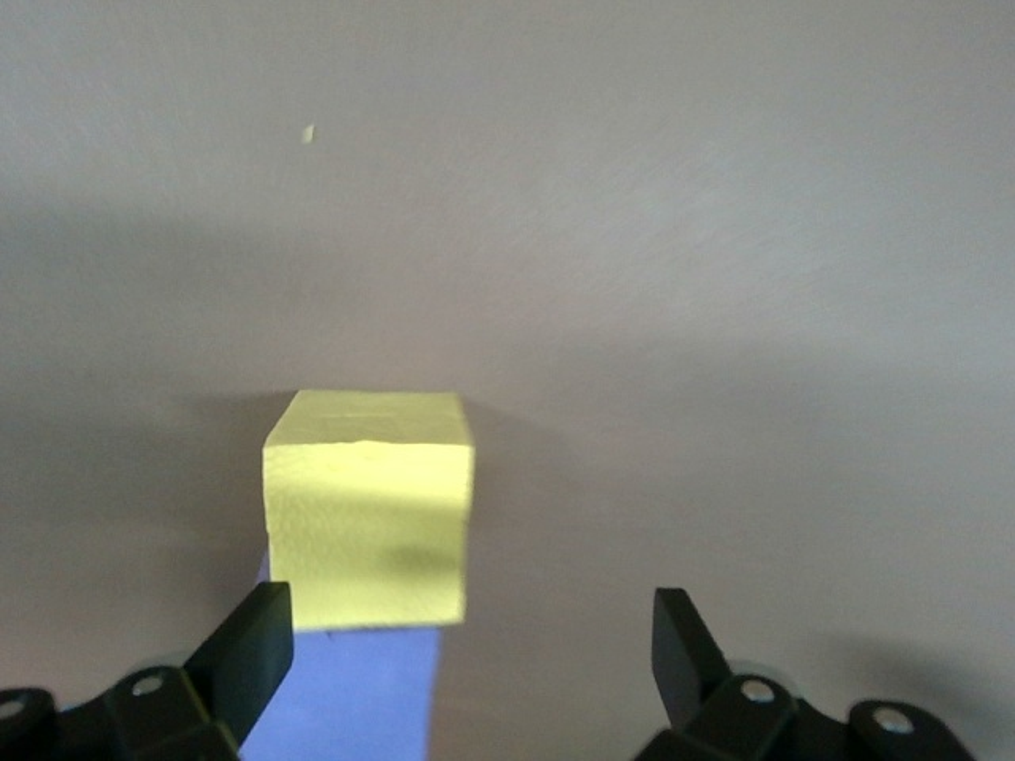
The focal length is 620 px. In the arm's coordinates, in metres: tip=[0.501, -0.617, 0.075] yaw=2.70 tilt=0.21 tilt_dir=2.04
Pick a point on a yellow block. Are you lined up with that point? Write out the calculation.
Yellow block: pixel (368, 471)
Spot straight below the gripper: (464, 571)
Error right in the picture ≈ -0.027 m
Error up in the picture ≈ 0.035 m
Picture right, in the arm's axes = (cos(yaw), sin(yaw)) = (cos(2.70), sin(2.70)) = (-0.904, 0.427)
Picture up, in the arm's axes = (-sin(yaw), cos(yaw)) = (-0.427, -0.904)
Move = error right × picture right + error up × picture up = -0.027 × (-0.904, 0.427) + 0.035 × (-0.427, -0.904) = (0.009, -0.043) m
Goal = tip + move = (0.501, -0.617) + (0.009, -0.043) = (0.510, -0.660) m
Distance to move = √(0.009² + (-0.043)²) = 0.044 m
Lined up (within 0.02 m)? 0.044 ≥ 0.02, so no
